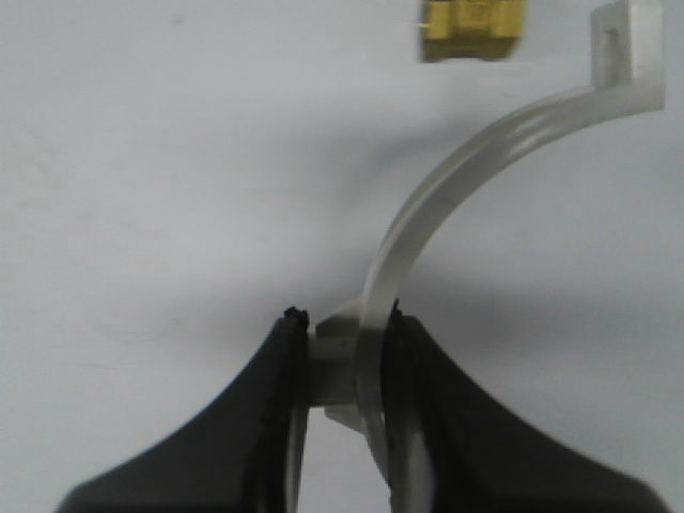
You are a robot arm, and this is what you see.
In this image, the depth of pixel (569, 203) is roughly 215 mm.
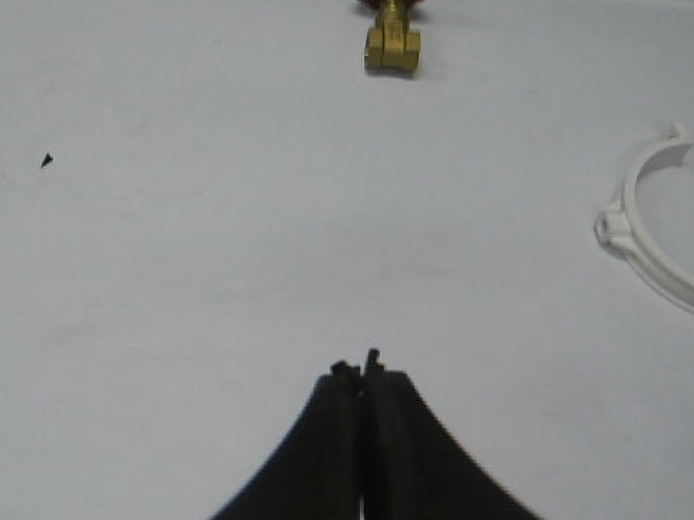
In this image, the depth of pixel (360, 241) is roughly 392 mm.
